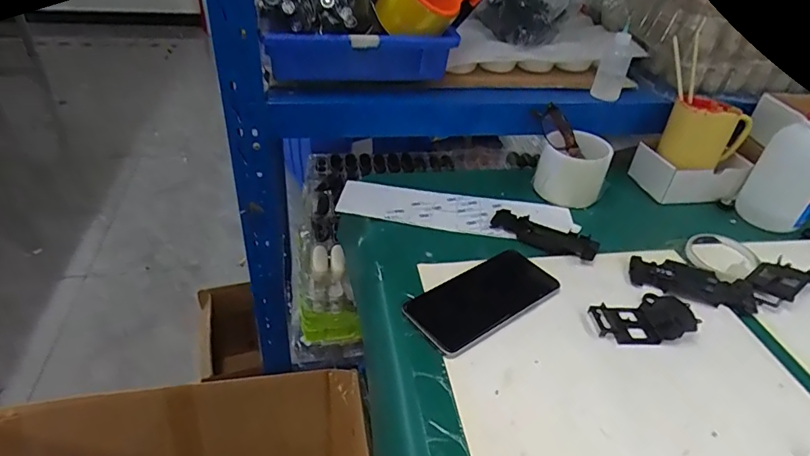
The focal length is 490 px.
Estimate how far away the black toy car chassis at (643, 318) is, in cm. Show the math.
Edge pixels: (598, 334), (694, 313)
Actual size parallel to the image plane ≈ 9.6 cm
Size in the image = √((694 − 598)² + (334 − 313)²) = 98 px
Depth = focal length × actual size ÷ size in the image = 490 × 9.6 ÷ 98 = 48.0 cm
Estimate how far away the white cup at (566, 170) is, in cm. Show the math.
Edge pixels: (584, 131), (560, 206)
Actual size parallel to the image plane ≈ 10.3 cm
Size in the image = √((584 − 560)² + (206 − 131)²) = 79 px
Depth = focal length × actual size ÷ size in the image = 490 × 10.3 ÷ 79 = 63.9 cm
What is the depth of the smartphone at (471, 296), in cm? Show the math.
Edge pixels: (423, 334), (537, 265)
Actual size parallel to the image plane ≈ 13.3 cm
Size in the image = √((537 − 423)² + (334 − 265)²) = 133 px
Depth = focal length × actual size ÷ size in the image = 490 × 13.3 ÷ 133 = 49.0 cm
